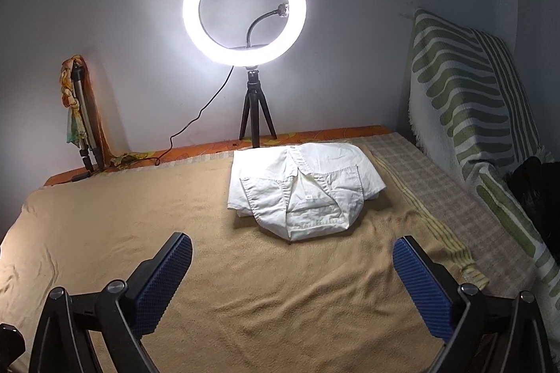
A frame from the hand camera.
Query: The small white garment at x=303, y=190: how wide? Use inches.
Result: Approximately 11.0 inches
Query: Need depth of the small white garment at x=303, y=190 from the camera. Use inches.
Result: Approximately 16.8 inches
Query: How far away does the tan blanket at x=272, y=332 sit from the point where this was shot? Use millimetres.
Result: Approximately 234 millimetres
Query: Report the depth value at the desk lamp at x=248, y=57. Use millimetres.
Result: Approximately 528 millimetres
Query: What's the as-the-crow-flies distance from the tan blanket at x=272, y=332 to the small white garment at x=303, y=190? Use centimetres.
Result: Approximately 24.8 centimetres
